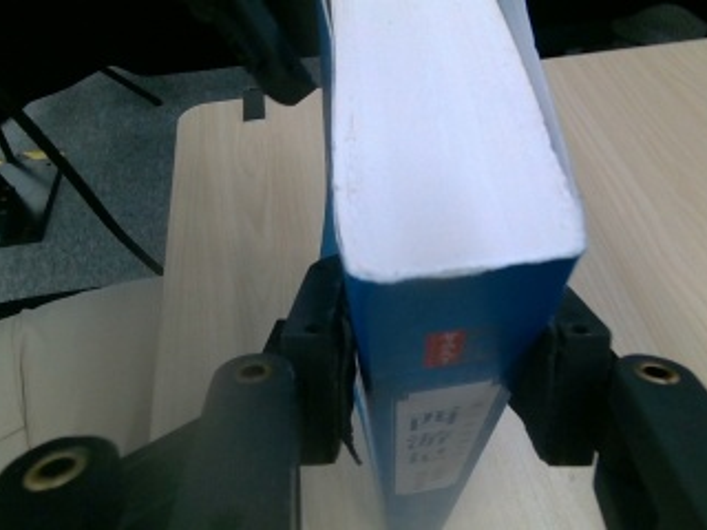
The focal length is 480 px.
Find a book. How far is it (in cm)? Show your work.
Position in the image: (454, 232)
Endpoints: (343, 264), (575, 261)
Size in pixels = √((575 - 343)² + (264 - 261)²) = 232 px
Actual size ≈ 2.9 cm
Depth = focal length · actual size / size in pixels = 480 · 2.9 / 232 = 6.0 cm
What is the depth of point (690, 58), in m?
0.493
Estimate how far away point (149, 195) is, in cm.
134.2
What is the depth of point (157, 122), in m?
1.524
